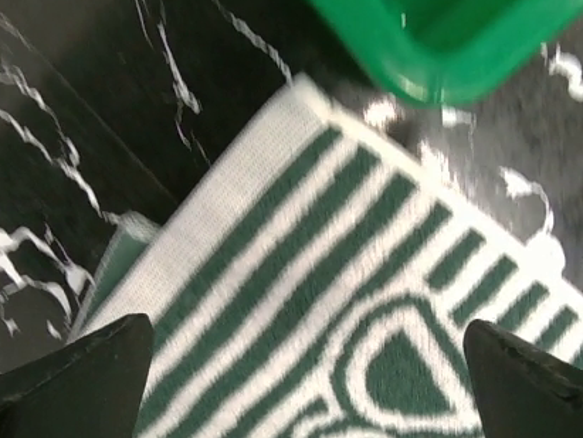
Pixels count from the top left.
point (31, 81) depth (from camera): 0.191 metres
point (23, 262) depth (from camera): 0.206 metres
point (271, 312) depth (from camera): 0.199 metres
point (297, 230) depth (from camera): 0.195 metres
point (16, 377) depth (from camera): 0.095 metres
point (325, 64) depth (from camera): 0.186 metres
